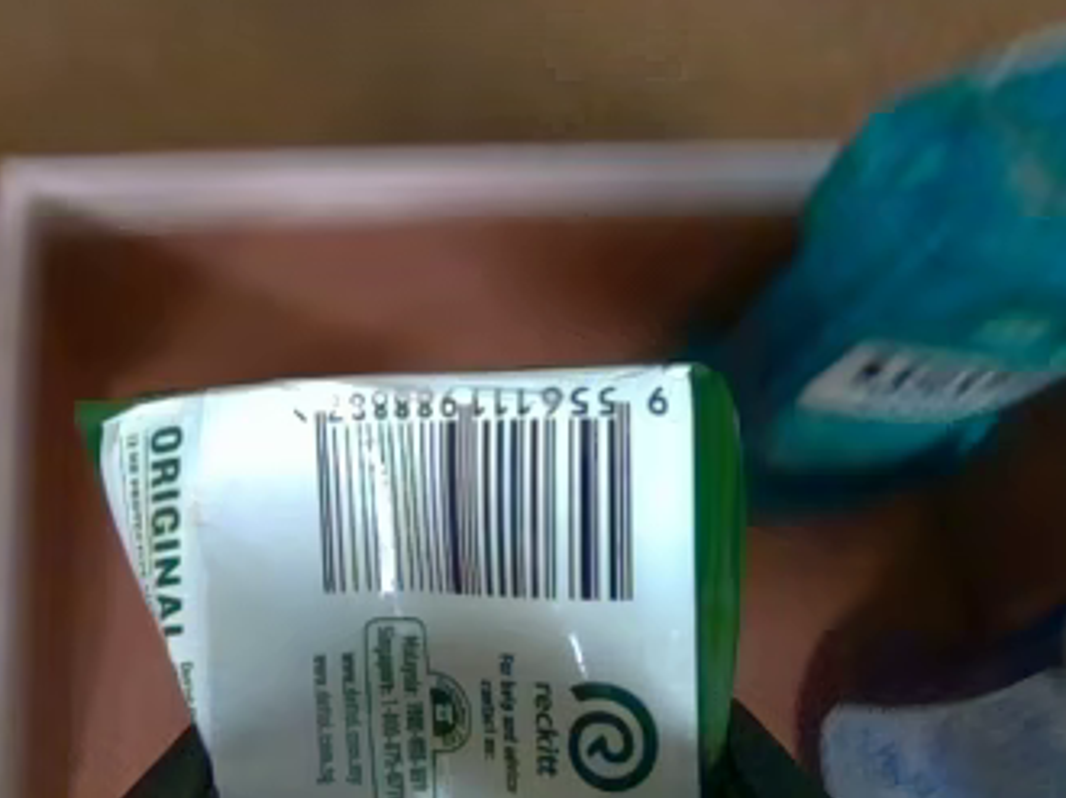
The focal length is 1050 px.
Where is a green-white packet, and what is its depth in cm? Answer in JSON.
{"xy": [434, 547], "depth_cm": 7.9}
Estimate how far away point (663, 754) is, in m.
0.078
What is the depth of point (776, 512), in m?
0.236
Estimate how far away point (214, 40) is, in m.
0.273
